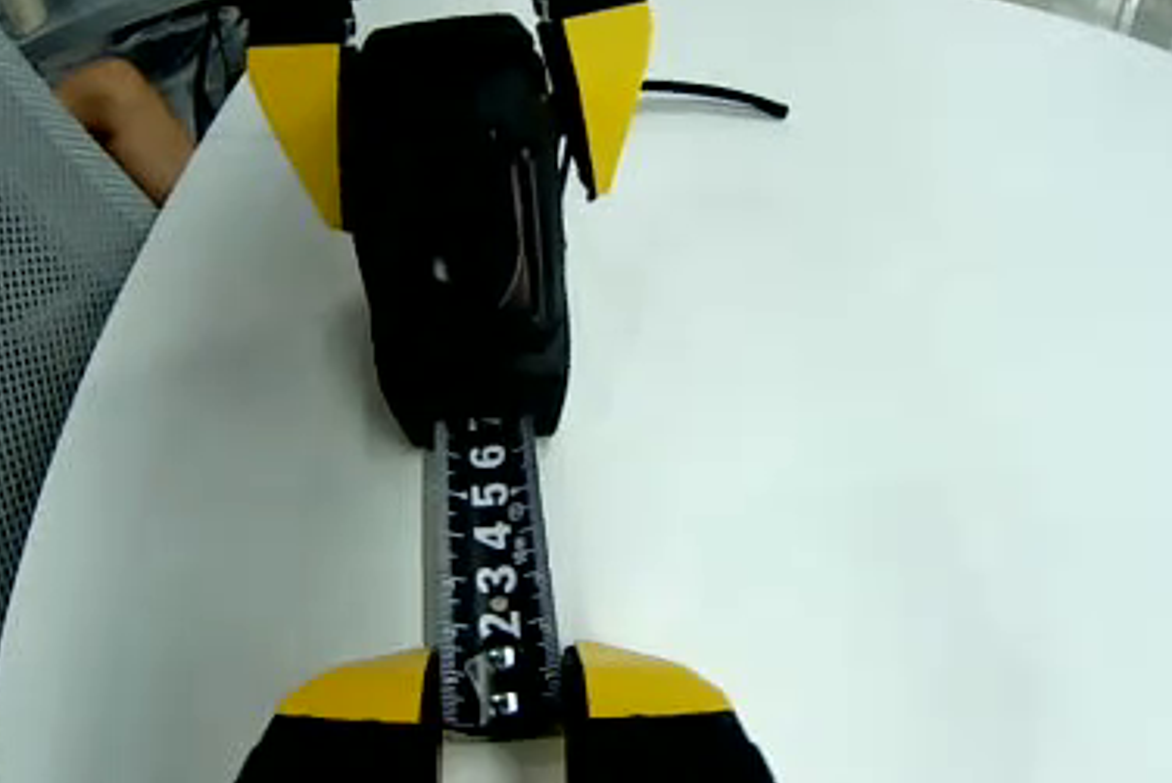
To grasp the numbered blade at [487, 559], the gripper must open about 0.9 in.
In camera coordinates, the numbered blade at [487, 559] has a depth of 5.0 in.
